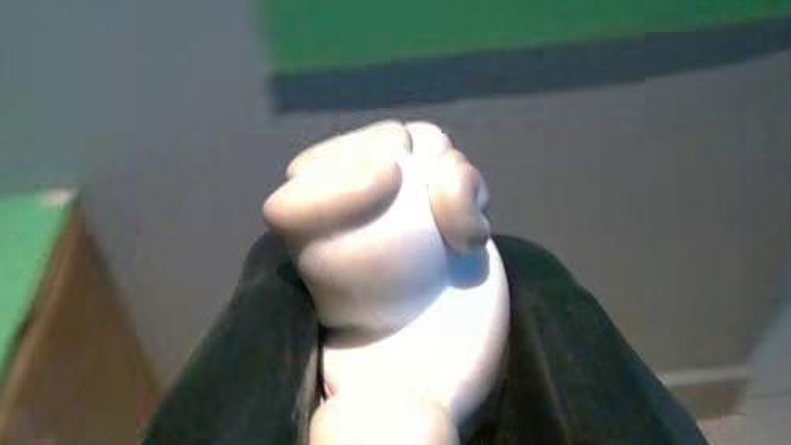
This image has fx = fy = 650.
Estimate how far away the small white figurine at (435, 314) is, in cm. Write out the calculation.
Physical size ≈ 2.2 cm
Edge pixels: (325, 334), (508, 302)
Size in pixels = √((508 - 325)² + (334 - 302)²) = 186 px
Depth = focal length × physical size / size in pixels = 650 × 2.2 / 186 = 7.7 cm
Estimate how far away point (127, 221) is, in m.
0.612
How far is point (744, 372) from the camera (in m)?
0.840
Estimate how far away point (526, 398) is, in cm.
6.8
